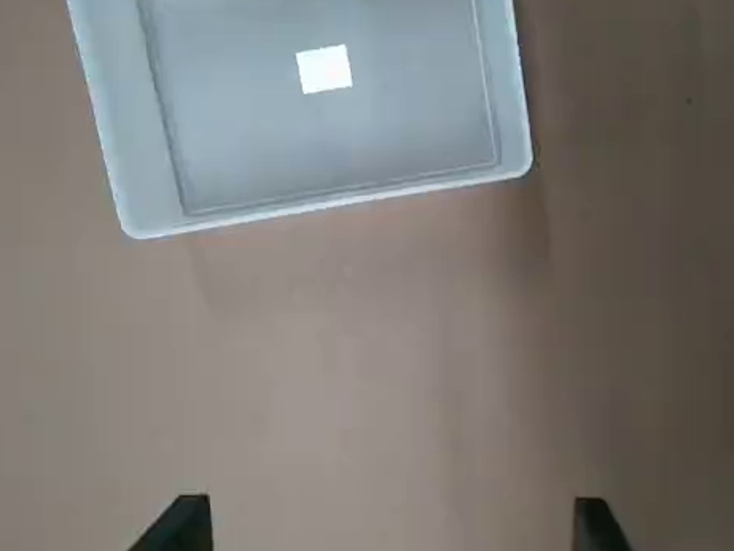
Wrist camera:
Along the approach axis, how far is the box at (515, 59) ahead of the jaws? approx. 32.6 centimetres
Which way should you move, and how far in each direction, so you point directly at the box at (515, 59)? right by 6.6 centimetres, up by 19.3 centimetres
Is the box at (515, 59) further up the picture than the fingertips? yes
